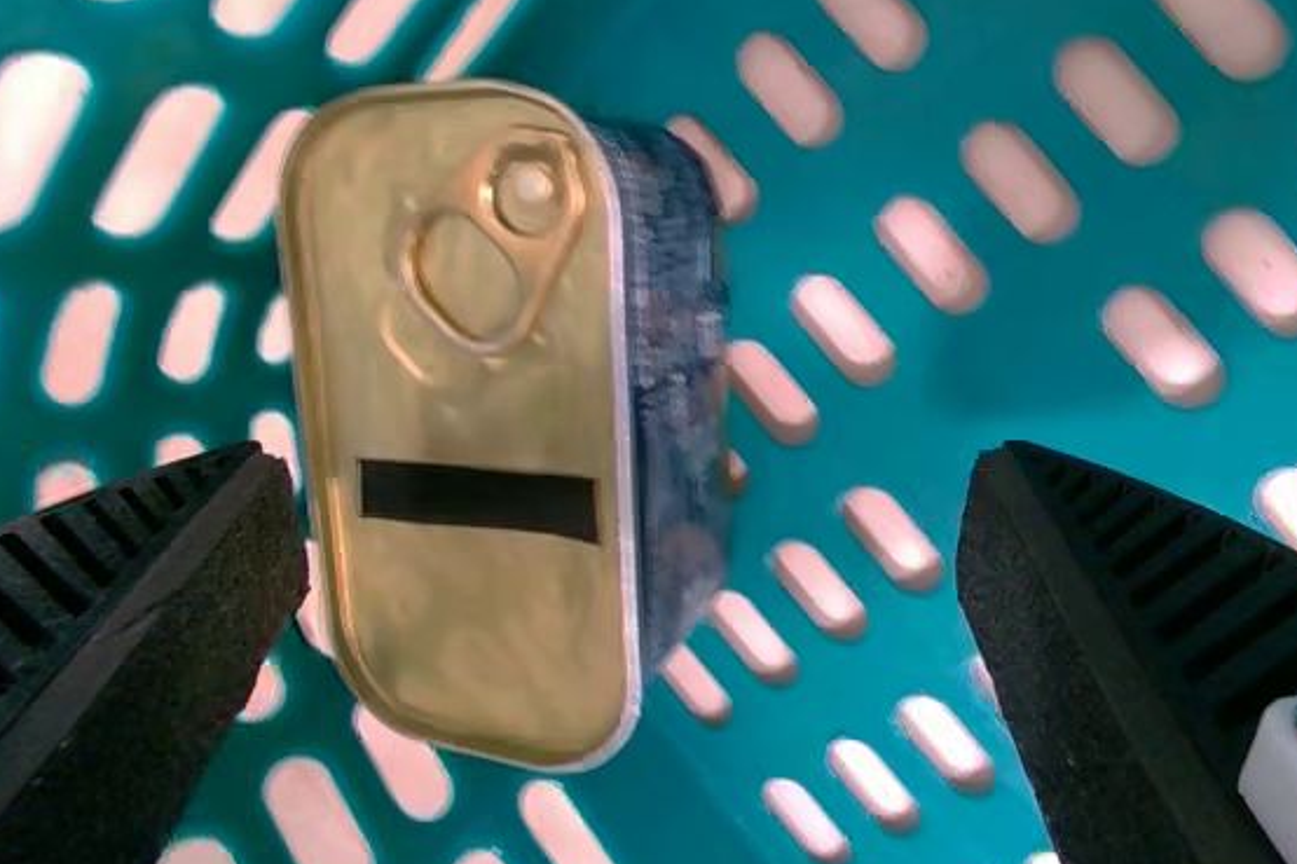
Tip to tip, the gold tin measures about 10.1 cm.
